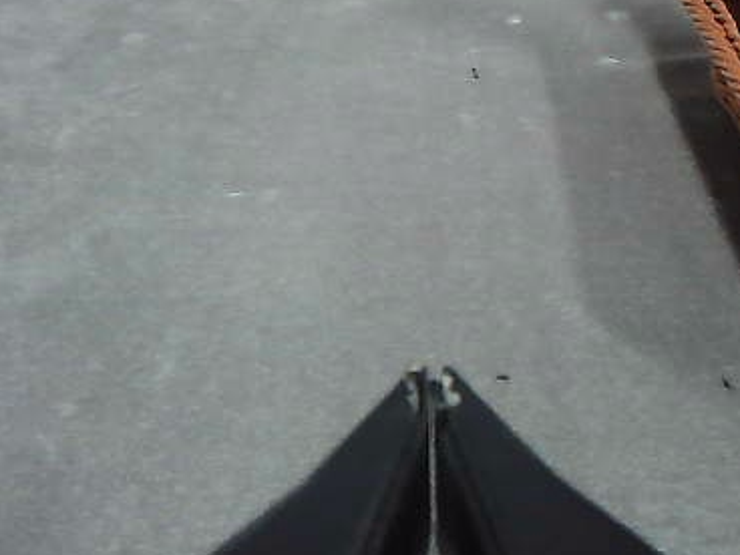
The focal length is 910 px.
Question: Could you check which is nearer to the camera, the spot at 210,81 or the spot at 175,292?
[1] the spot at 175,292 [2] the spot at 210,81
Answer: 1

Question: Is it the spot at 101,153 or the spot at 734,240 that's closer to the camera?
[1] the spot at 101,153 [2] the spot at 734,240
Answer: 2

Question: the camera and the spot at 127,268 more than 290 mm apart?
[1] No [2] Yes
Answer: 2

Question: Which one is more in the foreground, the spot at 230,228 or the spot at 441,49?
[1] the spot at 230,228 [2] the spot at 441,49
Answer: 1

